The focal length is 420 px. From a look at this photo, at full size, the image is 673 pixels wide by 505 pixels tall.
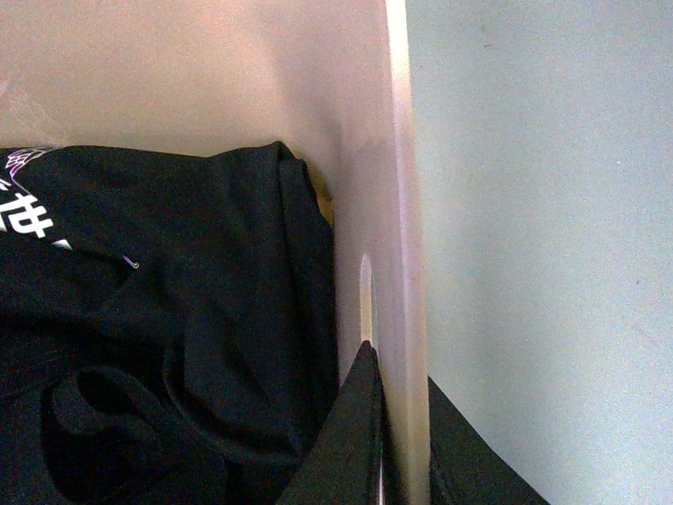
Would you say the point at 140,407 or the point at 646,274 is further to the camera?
the point at 646,274

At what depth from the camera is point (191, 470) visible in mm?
227

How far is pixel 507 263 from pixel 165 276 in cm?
23.7

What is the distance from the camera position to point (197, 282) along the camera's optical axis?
0.736 ft

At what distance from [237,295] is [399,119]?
172 millimetres

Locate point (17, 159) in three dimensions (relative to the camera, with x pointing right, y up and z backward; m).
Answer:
(-0.180, 0.055, -0.234)

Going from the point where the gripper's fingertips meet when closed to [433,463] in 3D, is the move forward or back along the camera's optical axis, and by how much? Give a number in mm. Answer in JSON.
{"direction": "back", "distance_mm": 35}

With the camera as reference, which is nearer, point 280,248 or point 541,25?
point 280,248

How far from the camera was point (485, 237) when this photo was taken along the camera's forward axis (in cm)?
31.4

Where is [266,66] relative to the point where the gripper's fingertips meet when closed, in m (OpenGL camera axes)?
(-0.037, 0.101, -0.072)

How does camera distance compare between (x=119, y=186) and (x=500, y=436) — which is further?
(x=500, y=436)

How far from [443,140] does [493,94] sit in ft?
0.18

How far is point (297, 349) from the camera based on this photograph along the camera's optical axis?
212 millimetres

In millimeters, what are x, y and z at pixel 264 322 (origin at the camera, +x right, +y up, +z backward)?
(-37, -33, -216)

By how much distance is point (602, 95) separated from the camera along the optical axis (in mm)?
324

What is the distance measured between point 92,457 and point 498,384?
26.4 centimetres

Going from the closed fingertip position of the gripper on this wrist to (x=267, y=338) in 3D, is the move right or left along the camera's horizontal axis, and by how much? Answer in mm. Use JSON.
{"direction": "left", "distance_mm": 43}

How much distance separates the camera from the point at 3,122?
0.22 metres

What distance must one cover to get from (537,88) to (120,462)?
14.94 inches

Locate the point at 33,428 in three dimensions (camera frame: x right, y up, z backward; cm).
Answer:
(-15.4, -8.7, -21.1)

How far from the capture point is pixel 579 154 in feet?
1.05

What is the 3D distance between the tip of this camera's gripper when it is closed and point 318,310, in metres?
0.12

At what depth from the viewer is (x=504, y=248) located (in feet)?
1.03

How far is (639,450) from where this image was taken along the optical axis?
30.2 centimetres

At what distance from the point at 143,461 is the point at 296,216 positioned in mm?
159
